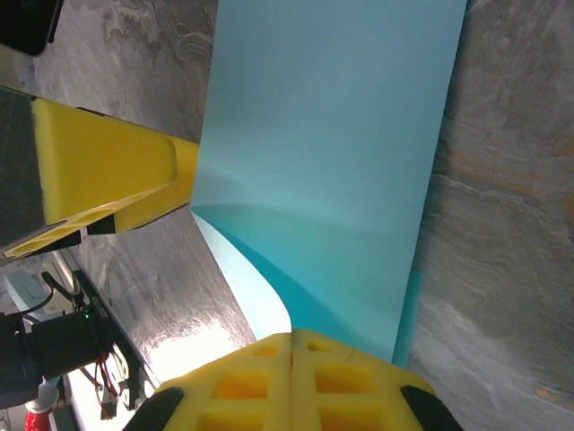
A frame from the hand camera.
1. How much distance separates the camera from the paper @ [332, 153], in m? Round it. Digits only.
0.12
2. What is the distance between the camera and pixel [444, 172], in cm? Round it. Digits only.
10
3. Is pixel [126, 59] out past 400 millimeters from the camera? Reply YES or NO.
NO
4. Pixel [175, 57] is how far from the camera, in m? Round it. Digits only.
0.20
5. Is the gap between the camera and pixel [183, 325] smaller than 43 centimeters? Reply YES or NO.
YES
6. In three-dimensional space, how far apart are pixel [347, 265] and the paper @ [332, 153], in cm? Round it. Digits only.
4
